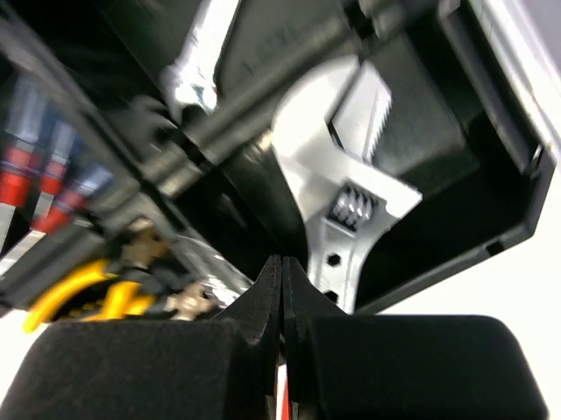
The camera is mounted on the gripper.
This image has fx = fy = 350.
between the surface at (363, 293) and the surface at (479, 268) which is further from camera The surface at (479, 268)
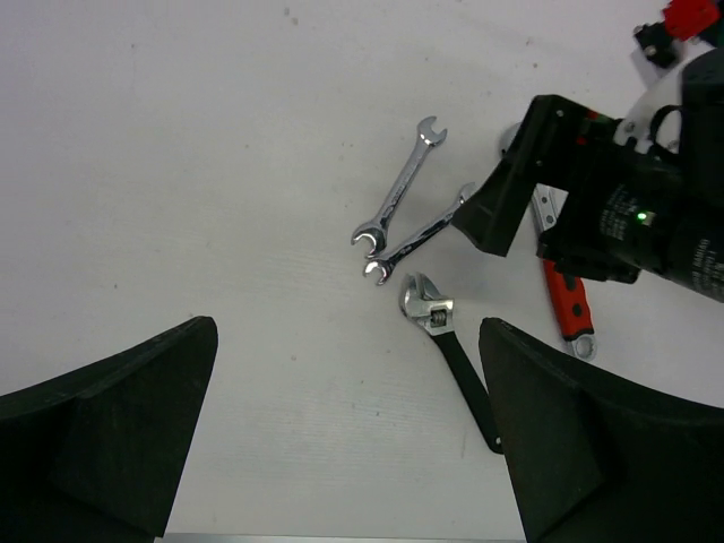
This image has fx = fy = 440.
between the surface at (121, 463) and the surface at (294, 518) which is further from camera The surface at (294, 518)
